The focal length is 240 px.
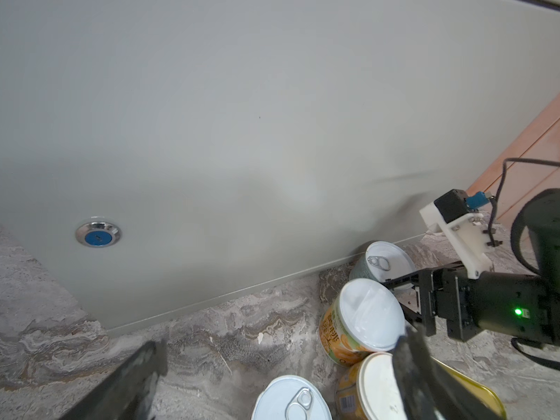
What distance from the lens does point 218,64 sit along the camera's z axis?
12.6 cm

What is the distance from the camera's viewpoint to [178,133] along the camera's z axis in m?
0.142

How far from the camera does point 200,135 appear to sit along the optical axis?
148mm

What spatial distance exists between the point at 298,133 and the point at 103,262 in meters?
0.184

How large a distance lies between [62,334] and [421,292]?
0.412 metres

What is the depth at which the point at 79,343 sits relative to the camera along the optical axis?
26.4 cm

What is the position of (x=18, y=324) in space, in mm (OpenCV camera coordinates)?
(-305, 125, 265)

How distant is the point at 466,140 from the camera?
0.279 meters

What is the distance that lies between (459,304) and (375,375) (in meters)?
0.107

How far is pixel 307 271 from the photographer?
0.364m

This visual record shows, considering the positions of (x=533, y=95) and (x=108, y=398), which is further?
(x=533, y=95)

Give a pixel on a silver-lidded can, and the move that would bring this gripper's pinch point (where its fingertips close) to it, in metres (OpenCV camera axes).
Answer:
[383, 259], offset (0.156, 0.017, 0.260)

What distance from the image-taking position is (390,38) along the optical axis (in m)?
0.154

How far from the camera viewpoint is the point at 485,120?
264 mm

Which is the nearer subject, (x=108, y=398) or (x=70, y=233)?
(x=108, y=398)

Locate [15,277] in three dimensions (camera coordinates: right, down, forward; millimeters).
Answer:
(-344, 81, 297)

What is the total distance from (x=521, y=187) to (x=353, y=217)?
0.573m

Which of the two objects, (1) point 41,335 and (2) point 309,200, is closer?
(2) point 309,200
